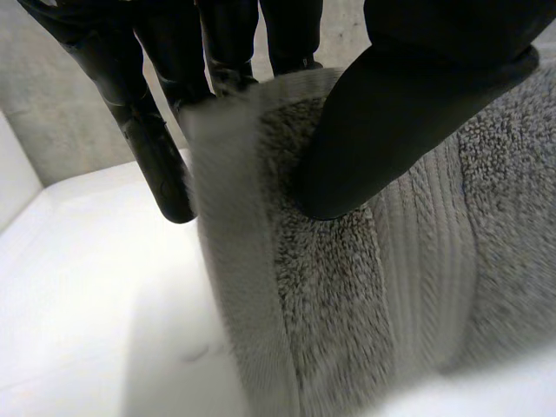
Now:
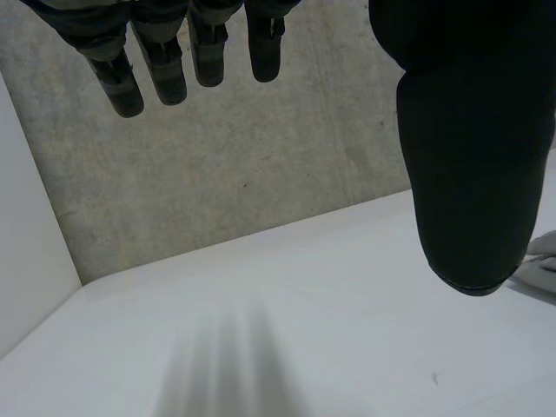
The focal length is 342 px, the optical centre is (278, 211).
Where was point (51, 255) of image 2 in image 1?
[8, 156]
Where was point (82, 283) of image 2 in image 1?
[44, 185]
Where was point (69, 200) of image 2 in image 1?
[17, 98]
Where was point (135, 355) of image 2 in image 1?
[121, 241]
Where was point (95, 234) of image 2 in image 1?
[50, 136]
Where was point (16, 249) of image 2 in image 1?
out of view
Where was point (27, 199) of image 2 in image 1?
out of view
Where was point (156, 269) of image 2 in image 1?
[120, 172]
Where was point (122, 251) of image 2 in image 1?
[81, 154]
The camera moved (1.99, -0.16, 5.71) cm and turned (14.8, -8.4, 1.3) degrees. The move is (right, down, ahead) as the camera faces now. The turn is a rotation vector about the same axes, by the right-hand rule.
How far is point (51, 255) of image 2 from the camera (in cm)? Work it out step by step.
Same point in image 1: (8, 156)
Lens distortion: small
Corrected for the turn = (8, 156) rotated by (-14.8, 8.4, -1.3) degrees = (82, 251)
Disparity in x = 82 - 51 = 31 px
Pixels from centre = 82 - 278 = -196 px
Depth = (focal length · move right - pixels from centre · move ahead) / disparity = (342 · 1.99 - (-196) · 5.71) / 31 = (680.58 - (-1119.16)) / 31 = 1799.74 / 31 = 58.1 cm
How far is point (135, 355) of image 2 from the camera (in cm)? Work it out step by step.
Same point in image 1: (121, 241)
Lens distortion: small
Corrected for the turn = (121, 241) rotated by (-14.8, 8.4, -1.3) degrees = (173, 333)
Disparity in x = 173 - 135 = 38 px
Pixels from centre = 173 - 278 = -105 px
Depth = (focal length · move right - pixels from centre · move ahead) / disparity = (342 · 1.99 - (-105) · 5.71) / 38 = (680.58 - (-599.55)) / 38 = 1280.13 / 38 = 33.7 cm
